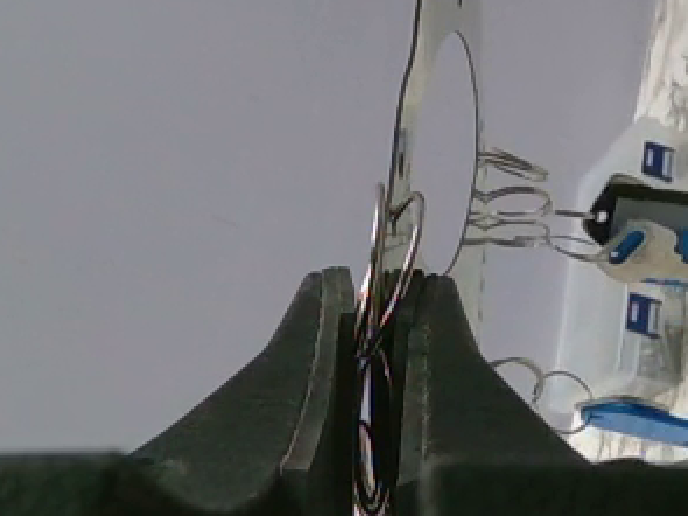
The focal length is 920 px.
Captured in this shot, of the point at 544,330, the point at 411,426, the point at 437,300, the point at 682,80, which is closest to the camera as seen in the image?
the point at 411,426

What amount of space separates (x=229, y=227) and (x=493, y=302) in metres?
0.230

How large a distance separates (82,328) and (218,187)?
151 millimetres

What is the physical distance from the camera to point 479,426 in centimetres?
8.5

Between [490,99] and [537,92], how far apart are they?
4.5cm

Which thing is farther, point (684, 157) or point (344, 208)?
point (344, 208)

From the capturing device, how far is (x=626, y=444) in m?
0.644

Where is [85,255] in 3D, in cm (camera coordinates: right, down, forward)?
(-20.3, -0.3, 74.6)

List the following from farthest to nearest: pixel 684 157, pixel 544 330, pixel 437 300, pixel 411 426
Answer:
pixel 544 330 → pixel 684 157 → pixel 437 300 → pixel 411 426

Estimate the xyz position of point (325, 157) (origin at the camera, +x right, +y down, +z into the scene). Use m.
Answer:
(-0.015, -0.086, 0.776)

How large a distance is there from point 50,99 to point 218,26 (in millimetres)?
148

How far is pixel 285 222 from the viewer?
2.517 feet

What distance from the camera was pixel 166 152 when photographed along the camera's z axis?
761mm

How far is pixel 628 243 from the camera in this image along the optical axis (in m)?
0.282

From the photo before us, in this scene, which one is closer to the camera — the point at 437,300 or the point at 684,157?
the point at 437,300

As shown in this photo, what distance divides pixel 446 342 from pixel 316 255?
2.160 feet

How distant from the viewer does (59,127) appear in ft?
2.469

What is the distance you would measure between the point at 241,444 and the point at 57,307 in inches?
27.24

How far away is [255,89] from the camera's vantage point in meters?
0.775

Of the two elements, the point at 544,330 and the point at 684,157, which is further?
the point at 544,330

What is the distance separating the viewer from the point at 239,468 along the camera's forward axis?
75 mm

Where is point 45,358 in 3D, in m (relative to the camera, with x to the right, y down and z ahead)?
(-0.228, 0.076, 0.736)

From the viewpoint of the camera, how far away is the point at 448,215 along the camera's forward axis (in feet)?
2.580
